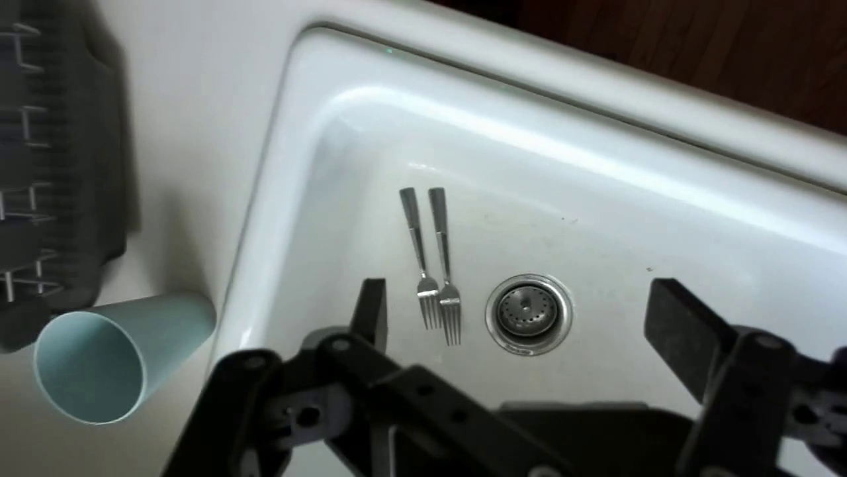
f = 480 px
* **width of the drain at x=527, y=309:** 0.115 meters.
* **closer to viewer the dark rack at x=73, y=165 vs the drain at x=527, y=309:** The dark rack.
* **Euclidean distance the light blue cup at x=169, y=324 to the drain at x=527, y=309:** 0.435 meters.
